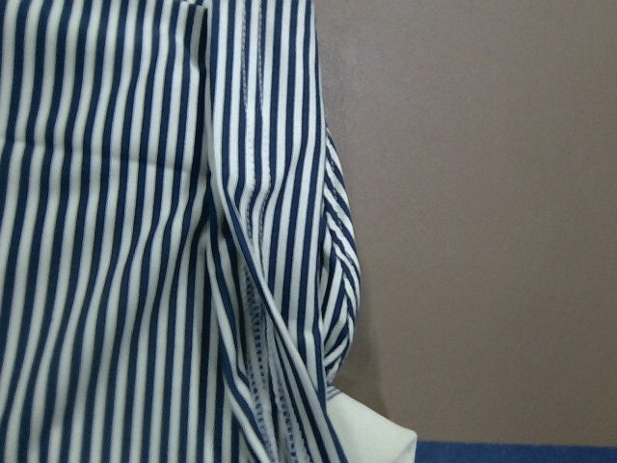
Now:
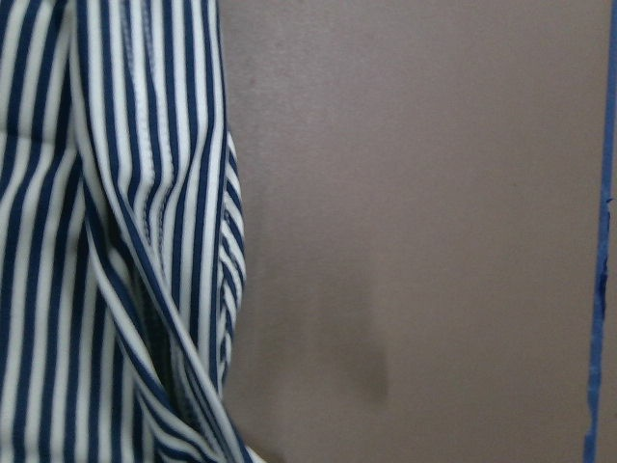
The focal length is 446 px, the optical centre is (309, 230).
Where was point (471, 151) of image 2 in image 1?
[580, 136]
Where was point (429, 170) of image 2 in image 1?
[548, 154]
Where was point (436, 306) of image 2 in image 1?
[567, 266]
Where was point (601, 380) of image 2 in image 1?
out of view
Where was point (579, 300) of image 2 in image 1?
out of view
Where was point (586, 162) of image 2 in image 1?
out of view
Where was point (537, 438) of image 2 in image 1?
out of view
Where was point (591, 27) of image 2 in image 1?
out of view
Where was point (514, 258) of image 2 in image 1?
out of view
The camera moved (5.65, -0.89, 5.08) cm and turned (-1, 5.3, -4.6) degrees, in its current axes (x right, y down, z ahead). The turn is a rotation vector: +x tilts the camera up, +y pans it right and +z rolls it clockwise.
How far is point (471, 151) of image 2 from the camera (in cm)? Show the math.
In image 1: (580, 136)
Lens distortion: small
Corrected for the turn = (580, 136) rotated by (1, -5.3, 4.6) degrees = (534, 152)
Parallax in x = 534 - 471 = 63 px
Pixels from centre = 534 - 309 = 225 px
Depth = (focal length * move right - pixels from centre * move ahead) / parallax = (446 * 5.65 - 225 * 5.08) / 63 = (2519.9 - 1143) / 63 = 1376.9 / 63 = 21.9 cm
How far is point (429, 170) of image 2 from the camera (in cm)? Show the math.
In image 1: (548, 154)
Lens distortion: small
Corrected for the turn = (548, 154) rotated by (1, -5.3, 4.6) degrees = (503, 167)
Parallax in x = 503 - 429 = 74 px
Pixels from centre = 503 - 309 = 194 px
Depth = (focal length * move right - pixels from centre * move ahead) / parallax = (446 * 5.65 - 194 * 5.08) / 74 = (2519.9 - 985.52) / 74 = 1534.38 / 74 = 20.7 cm
